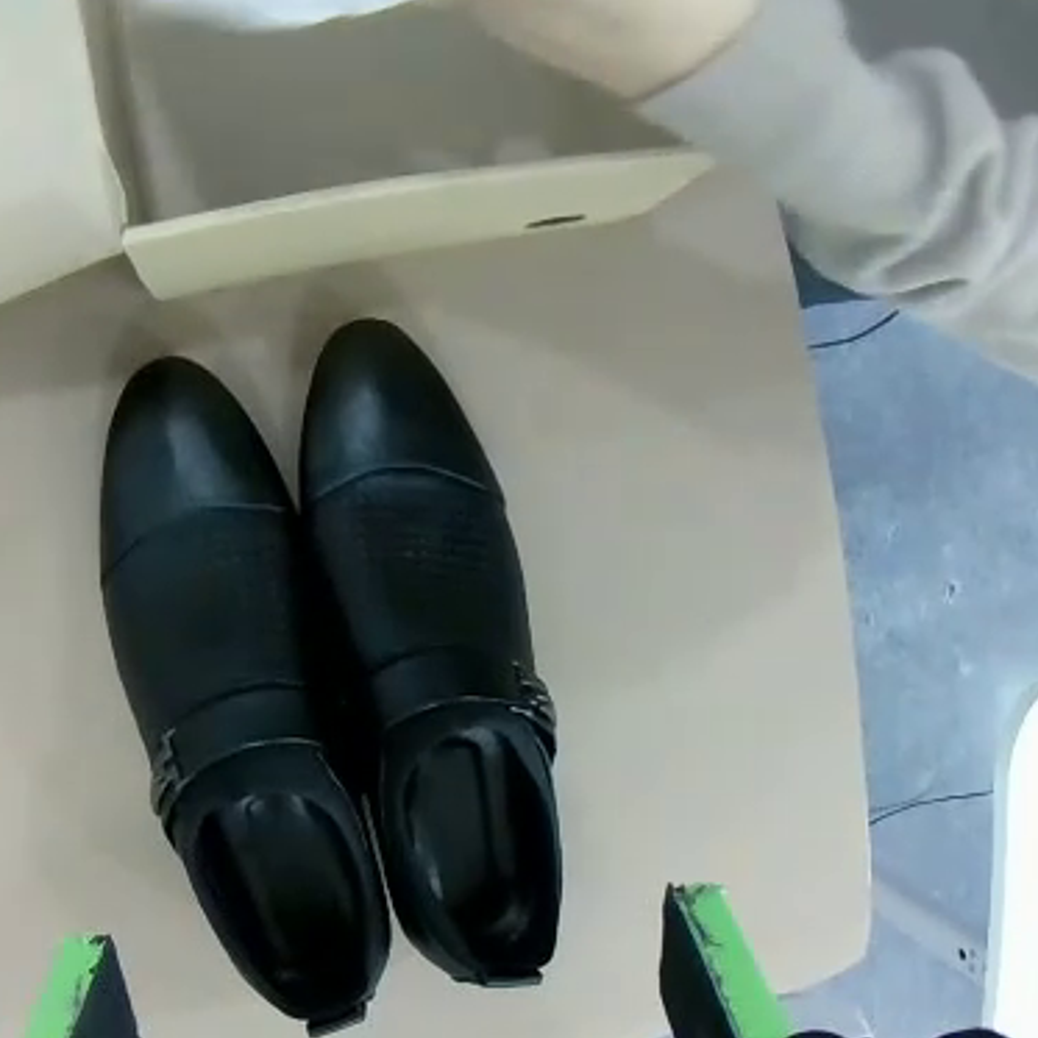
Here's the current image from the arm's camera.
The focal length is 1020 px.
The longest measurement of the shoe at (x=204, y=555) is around 27 centimetres.
